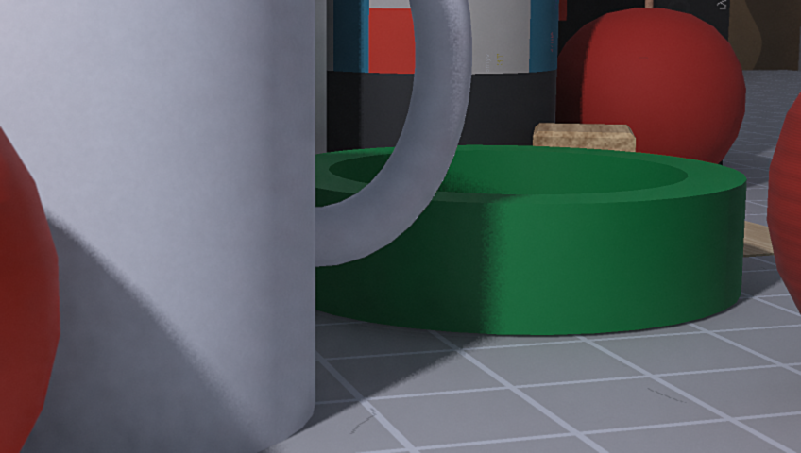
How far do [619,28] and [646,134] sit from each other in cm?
3.4

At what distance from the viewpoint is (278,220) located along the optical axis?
18.7 centimetres

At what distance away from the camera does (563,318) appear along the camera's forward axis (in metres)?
0.252

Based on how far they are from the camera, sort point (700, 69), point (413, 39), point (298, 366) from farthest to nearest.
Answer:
point (700, 69)
point (413, 39)
point (298, 366)

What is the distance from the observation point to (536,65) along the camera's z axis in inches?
15.18

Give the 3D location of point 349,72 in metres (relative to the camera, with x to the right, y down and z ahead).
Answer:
(-0.014, -0.042, 0.378)

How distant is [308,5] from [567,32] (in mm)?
318

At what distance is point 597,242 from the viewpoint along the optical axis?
251 millimetres

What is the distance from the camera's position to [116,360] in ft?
0.566

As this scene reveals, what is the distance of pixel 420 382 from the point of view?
222 millimetres

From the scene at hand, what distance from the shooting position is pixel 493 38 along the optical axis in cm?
37.4

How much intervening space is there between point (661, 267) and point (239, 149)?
0.106 metres

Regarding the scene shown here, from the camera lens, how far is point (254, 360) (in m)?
0.185

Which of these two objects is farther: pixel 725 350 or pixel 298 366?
pixel 725 350

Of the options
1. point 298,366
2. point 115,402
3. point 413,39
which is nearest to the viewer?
point 115,402

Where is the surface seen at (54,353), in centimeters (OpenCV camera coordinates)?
(-3.5, 1.3, 14.2)

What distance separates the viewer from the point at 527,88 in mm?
384

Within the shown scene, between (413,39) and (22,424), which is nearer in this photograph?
(22,424)

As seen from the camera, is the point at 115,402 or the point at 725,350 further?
the point at 725,350

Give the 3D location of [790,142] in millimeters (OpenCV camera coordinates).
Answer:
(59, -13, 209)

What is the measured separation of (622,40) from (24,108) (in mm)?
282
